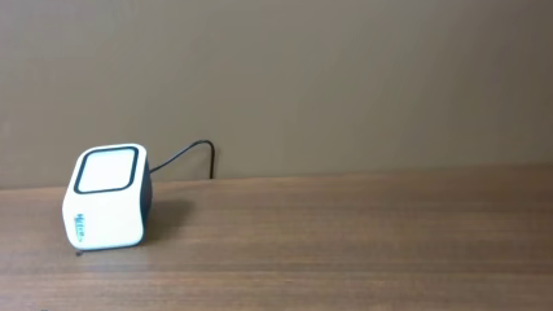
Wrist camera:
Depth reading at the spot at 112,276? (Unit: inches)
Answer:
~16.8 in.
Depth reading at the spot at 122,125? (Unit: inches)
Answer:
~24.5 in.
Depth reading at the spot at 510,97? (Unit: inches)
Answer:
~23.3 in.
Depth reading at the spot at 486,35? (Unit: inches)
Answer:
~22.1 in.
